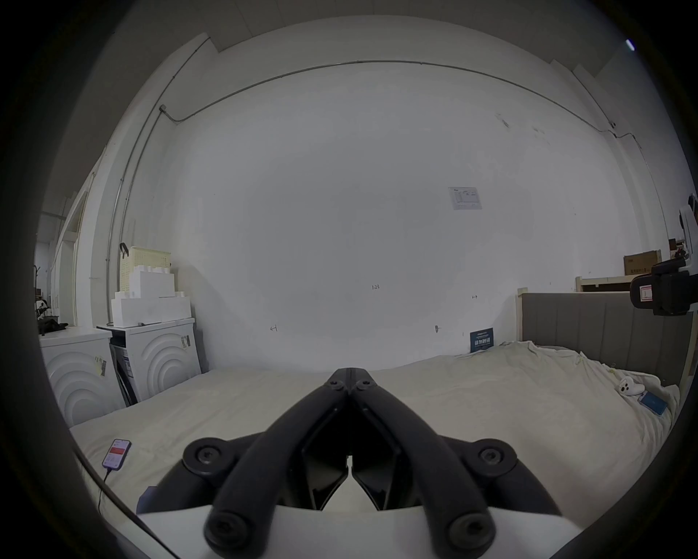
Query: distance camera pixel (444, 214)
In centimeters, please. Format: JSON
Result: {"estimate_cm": 115.3}
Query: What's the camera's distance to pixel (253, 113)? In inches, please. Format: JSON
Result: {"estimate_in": 51.6}
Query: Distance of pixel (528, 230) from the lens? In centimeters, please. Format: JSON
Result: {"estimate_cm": 109.4}
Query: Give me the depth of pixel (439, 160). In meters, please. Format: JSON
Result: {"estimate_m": 1.169}
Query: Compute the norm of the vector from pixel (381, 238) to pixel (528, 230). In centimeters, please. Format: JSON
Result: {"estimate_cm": 111.6}
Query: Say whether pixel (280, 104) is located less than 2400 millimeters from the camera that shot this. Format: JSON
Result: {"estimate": true}
